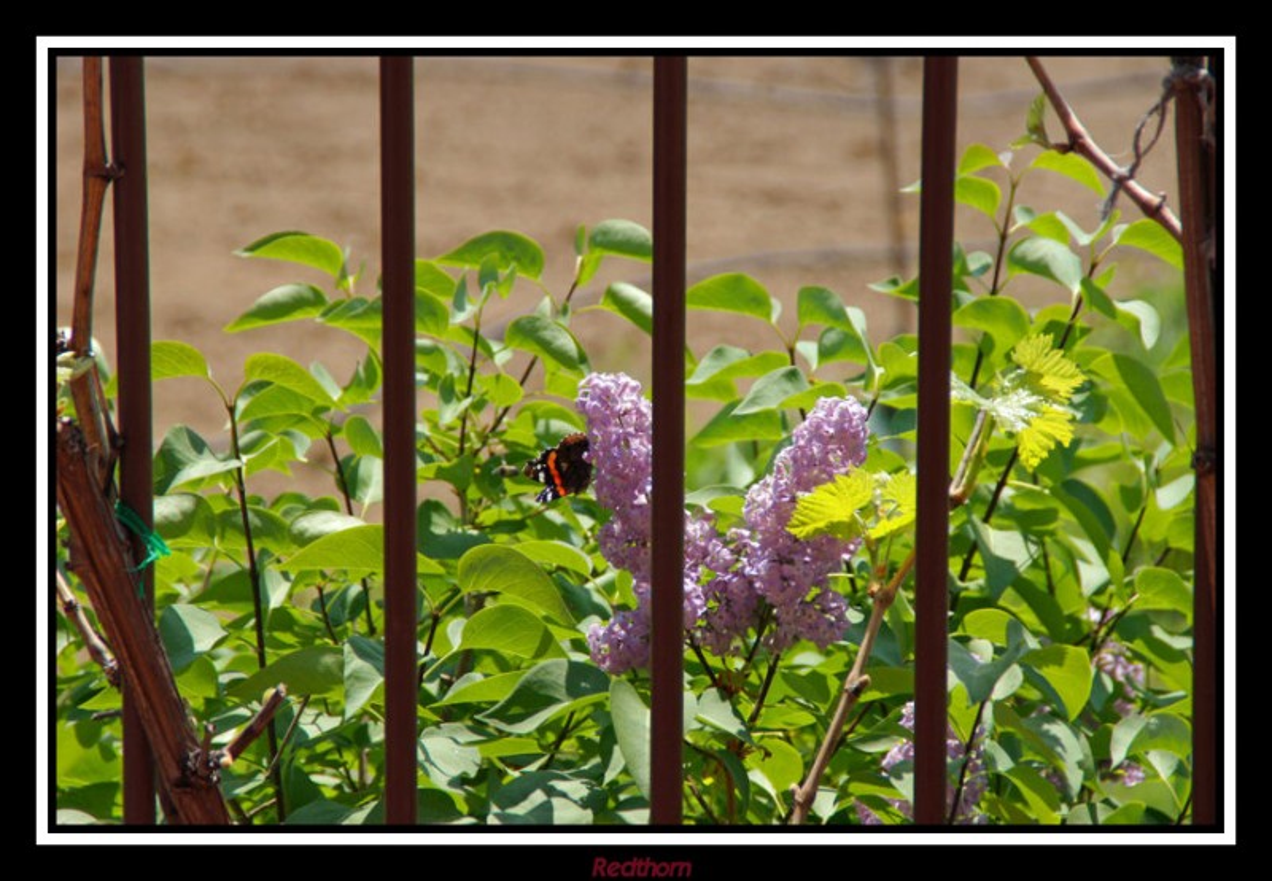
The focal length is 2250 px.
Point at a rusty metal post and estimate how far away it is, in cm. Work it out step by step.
Pixel: (1207, 401)
Opposite edges: (1194, 58), (1207, 821)
Size in pixels = √((1207 - 1194)² + (821 - 58)²) = 763 px
Real size ≈ 37.2 cm
Distance from the camera = focal length × real size / size in pixels = 2250 × 37.2 / 763 = 109.7 cm
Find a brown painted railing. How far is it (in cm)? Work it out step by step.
Pixel: (674, 423)
Opposite edges: (126, 391), (1215, 455)
Size in pixels = √((1215 - 126)² + (455 - 391)²) = 1091 px
Real size ≈ 52.0 cm
Distance from the camera = focal length × real size / size in pixels = 2250 × 52.0 / 1091 = 107.2 cm
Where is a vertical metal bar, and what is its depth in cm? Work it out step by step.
Pixel: (135, 363)
Opposite edges: (129, 58), (142, 821)
Size in pixels = √((142 - 129)² + (821 - 58)²) = 763 px
Real size ≈ 36.8 cm
Distance from the camera = focal length × real size / size in pixels = 2250 × 36.8 / 763 = 108.5 cm
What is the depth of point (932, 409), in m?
1.075
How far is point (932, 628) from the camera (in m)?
1.070
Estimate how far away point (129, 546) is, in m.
1.082
